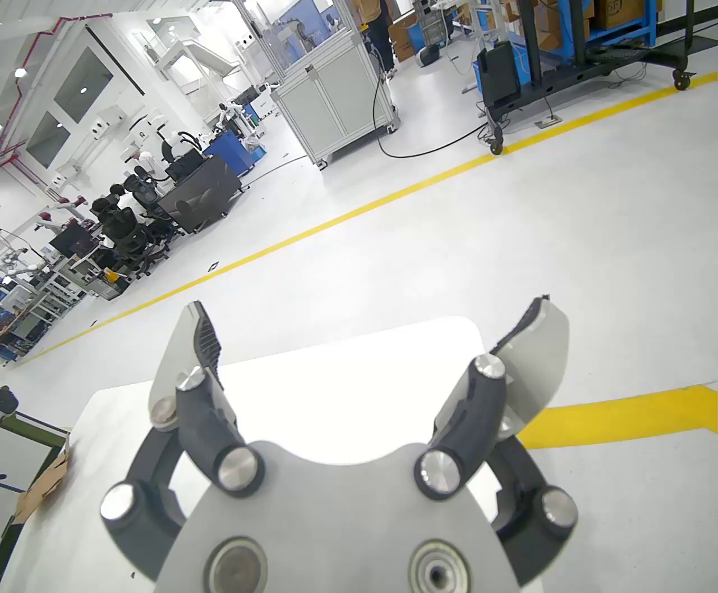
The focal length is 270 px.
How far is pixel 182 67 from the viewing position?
5.07 metres

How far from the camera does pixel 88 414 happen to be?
628mm

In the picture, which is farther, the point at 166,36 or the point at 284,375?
the point at 166,36

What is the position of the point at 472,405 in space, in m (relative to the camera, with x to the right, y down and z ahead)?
(0.031, 0.032, 0.069)

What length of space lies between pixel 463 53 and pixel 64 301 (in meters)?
6.55

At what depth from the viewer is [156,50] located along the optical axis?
4799 mm

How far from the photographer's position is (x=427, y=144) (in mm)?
2058

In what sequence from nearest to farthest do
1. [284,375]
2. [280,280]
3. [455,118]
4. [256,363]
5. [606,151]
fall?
[284,375]
[256,363]
[606,151]
[280,280]
[455,118]

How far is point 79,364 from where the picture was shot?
2.31 metres

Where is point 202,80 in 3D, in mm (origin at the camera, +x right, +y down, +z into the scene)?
(-3110, -4223, 5173)

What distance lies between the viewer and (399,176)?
6.289 ft

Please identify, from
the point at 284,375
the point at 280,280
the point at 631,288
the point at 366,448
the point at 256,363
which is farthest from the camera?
the point at 280,280

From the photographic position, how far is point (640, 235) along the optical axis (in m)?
0.83

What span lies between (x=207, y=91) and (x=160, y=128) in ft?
13.44

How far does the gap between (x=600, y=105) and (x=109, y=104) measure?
7626 millimetres

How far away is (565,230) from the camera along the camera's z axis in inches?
39.26

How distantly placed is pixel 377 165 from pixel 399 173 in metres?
0.34

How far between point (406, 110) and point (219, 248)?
2464 mm

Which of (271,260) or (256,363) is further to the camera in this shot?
(271,260)

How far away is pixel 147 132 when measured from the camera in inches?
94.80

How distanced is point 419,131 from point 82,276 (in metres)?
3.90

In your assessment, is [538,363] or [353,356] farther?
[353,356]

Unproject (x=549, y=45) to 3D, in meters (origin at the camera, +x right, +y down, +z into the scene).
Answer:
(1.440, -1.752, 1.741)
